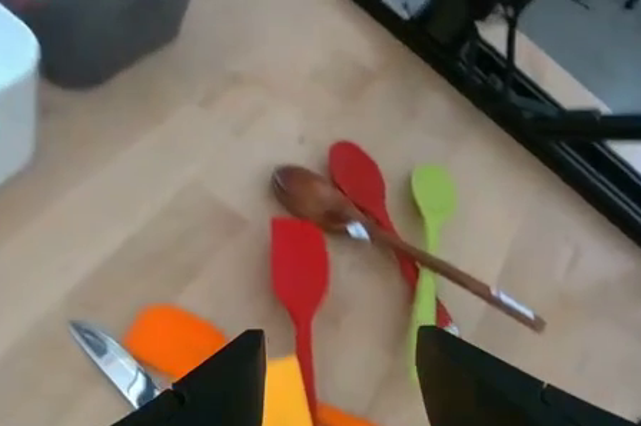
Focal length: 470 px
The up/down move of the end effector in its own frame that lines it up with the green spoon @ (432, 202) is 27 millimeters down.
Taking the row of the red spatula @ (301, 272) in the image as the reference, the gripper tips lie below it.
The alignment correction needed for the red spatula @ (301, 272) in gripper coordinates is 6 millimeters left and 51 millimeters down.
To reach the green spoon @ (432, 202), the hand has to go right.
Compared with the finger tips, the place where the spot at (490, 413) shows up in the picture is lower.
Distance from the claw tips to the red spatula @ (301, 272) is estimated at 185 millimeters.
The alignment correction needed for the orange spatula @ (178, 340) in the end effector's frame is 77 millimeters left and 77 millimeters down.
